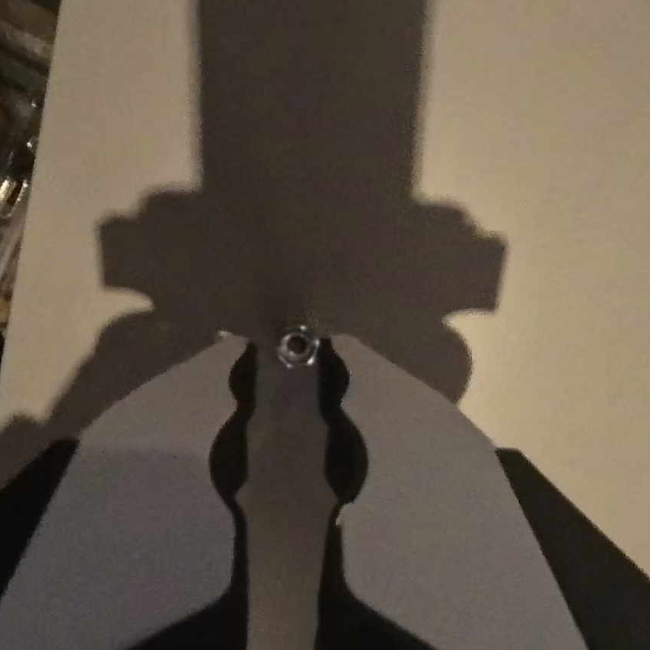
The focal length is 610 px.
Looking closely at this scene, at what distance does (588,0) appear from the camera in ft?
0.444

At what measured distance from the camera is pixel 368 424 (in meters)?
0.099

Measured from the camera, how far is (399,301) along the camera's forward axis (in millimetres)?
150

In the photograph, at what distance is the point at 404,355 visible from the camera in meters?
0.153

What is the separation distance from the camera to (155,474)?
0.085m

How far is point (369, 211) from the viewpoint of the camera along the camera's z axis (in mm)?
145

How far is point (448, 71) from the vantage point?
5.43 inches

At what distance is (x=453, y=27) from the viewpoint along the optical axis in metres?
0.136

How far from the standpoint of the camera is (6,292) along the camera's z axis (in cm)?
24.0
